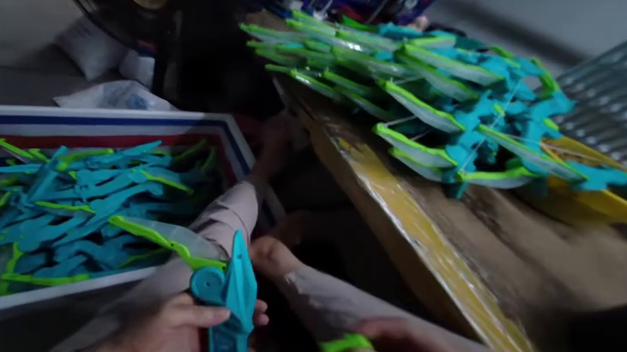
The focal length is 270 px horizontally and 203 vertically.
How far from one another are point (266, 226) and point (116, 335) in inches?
20.57

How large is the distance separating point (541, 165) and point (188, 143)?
2.989 ft

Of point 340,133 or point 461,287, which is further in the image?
point 340,133

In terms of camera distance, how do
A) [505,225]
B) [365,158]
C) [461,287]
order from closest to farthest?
[461,287]
[365,158]
[505,225]

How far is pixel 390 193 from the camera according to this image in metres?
0.529

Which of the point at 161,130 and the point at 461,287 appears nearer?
the point at 461,287

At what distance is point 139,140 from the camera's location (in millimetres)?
773

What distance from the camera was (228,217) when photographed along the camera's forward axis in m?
0.526

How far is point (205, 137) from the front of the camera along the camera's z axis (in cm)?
97.8

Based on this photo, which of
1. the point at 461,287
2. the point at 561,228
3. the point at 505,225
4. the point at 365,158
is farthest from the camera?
the point at 561,228

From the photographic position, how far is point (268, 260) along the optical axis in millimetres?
530

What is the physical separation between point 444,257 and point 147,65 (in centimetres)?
141.2

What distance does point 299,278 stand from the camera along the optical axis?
485 mm

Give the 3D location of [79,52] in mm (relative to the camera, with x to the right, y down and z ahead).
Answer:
(-1222, -877, 1104)

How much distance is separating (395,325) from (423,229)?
11.64 inches

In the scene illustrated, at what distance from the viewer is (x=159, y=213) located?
773 mm

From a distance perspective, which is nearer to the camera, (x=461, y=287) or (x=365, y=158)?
(x=461, y=287)

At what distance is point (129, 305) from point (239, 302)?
16.8cm

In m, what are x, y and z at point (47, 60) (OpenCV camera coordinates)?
(-1.445, -0.855, 1.100)

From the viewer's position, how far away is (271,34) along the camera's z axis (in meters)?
0.722

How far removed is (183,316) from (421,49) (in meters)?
0.573

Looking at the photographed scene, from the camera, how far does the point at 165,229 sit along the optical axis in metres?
0.307

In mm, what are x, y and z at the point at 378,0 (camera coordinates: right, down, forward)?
(295, -1127, 1371)
